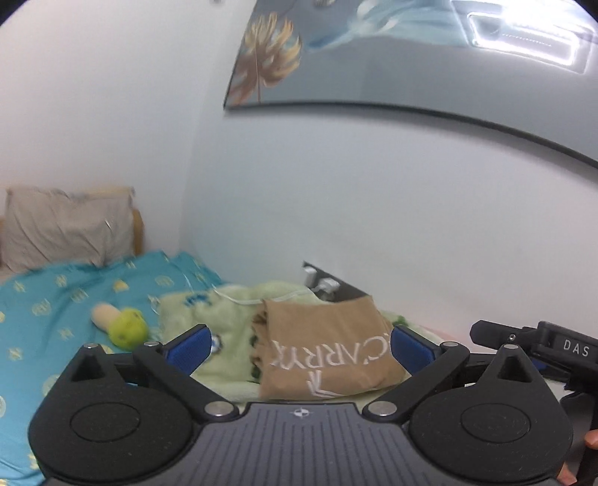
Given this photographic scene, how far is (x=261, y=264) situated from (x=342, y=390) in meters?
0.697

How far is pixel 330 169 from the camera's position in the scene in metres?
0.819

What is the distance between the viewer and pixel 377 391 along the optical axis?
44.7 cm

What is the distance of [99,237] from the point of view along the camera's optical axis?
3.289ft

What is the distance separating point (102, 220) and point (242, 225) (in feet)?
2.185

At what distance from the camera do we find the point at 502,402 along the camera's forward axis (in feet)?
0.165

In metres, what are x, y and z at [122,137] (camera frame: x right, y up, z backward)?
(-0.900, 0.606, -1.087)

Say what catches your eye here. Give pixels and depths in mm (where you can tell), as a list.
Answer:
- pillow (67, 232): 879 mm
- bed (56, 307)
- little green plush toy (125, 331): 645 mm
- fuzzy pale green blanket (228, 318): 567 mm

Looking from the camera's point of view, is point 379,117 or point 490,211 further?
point 379,117

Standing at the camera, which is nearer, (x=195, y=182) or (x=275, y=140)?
(x=275, y=140)

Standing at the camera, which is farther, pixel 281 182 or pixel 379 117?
pixel 281 182

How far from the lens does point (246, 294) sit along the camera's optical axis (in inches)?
23.84

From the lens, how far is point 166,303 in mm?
591

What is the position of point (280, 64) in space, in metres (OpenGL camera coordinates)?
(-0.079, 0.743, -0.882)

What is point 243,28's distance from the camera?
3.439ft

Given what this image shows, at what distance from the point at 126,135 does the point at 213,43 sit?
718 millimetres

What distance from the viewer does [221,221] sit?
1204 millimetres

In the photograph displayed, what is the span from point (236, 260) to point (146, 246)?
64.7cm
